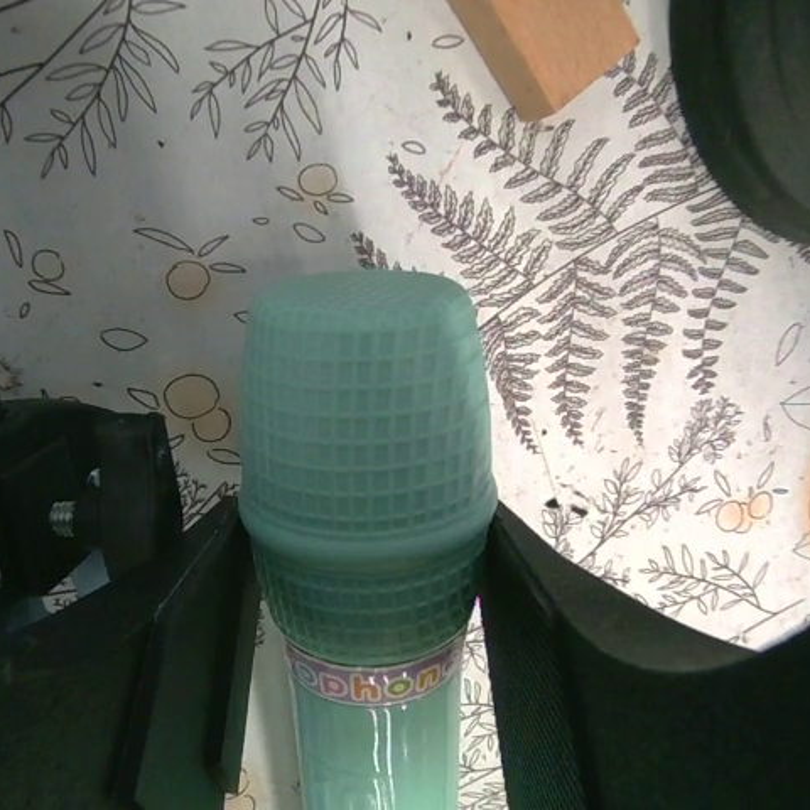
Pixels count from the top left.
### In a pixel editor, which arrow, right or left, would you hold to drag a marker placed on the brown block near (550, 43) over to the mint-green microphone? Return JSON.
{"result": "left"}

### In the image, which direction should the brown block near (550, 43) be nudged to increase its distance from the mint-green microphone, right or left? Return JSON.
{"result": "right"}

